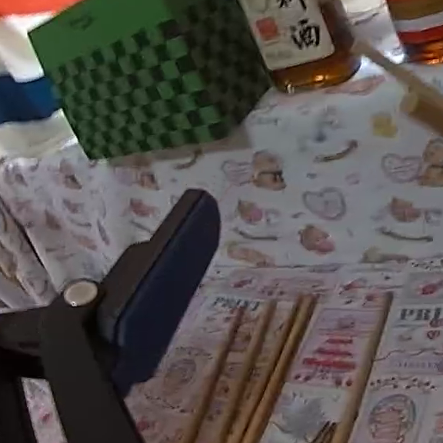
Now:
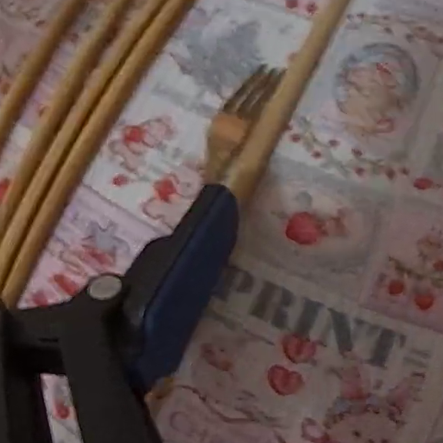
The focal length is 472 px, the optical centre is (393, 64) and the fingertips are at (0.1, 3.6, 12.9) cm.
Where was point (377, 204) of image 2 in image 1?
out of view
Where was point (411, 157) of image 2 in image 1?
out of view
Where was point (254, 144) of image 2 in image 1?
out of view
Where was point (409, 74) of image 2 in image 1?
[410, 409]
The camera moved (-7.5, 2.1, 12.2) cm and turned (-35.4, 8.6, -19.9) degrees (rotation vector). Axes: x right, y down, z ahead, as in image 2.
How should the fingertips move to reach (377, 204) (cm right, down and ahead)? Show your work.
Match in image 1: out of view, so can't triangulate
Depth ≈ 13.2 cm
Right of the camera = (x - centre x) * depth / focal length = (377 - 393) * 13.2 / 472 = -0.4 cm
Down from the camera = (y - centre y) * depth / focal length = (204 - 64) * 13.2 / 472 = 3.9 cm
Offset = (right, down, depth) - fingertips = (-0.4, 3.9, 13.2) - (0.1, 3.6, 12.9) = (-0.5, 0.3, 0.3) cm
Would the fingertips close on that exact spot? yes
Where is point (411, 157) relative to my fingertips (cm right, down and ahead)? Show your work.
Match in image 1: out of view, so can't triangulate
Depth ≈ 14.2 cm
Right of the camera = (x - centre x) * depth / focal length = (411 - 393) * 14.2 / 472 = 0.5 cm
Down from the camera = (y - centre y) * depth / focal length = (157 - 64) * 14.2 / 472 = 2.8 cm
Offset = (right, down, depth) - fingertips = (0.5, 2.8, 14.2) - (0.1, 3.6, 12.9) = (0.4, -0.8, 1.3) cm
Would the fingertips close on that exact spot? maybe
